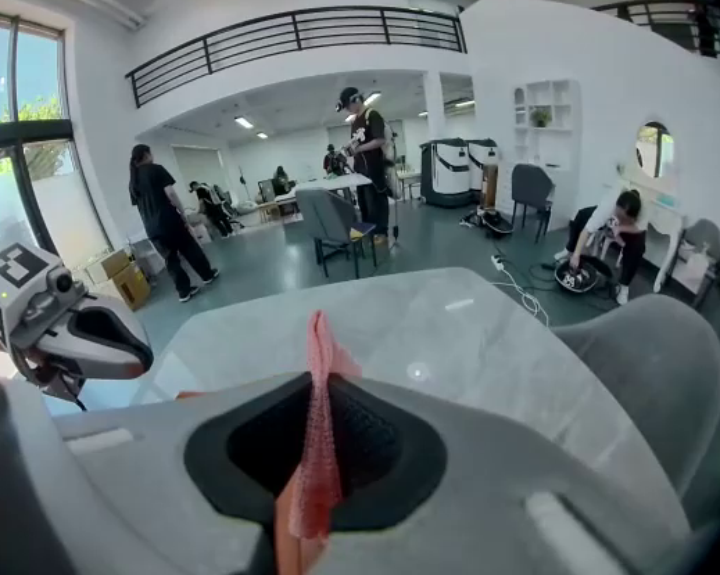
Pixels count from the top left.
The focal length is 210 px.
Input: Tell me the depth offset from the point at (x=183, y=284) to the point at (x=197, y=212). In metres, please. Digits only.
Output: 1.46
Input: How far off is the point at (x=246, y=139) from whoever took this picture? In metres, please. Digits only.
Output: 3.84
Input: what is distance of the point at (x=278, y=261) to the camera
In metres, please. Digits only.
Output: 2.22
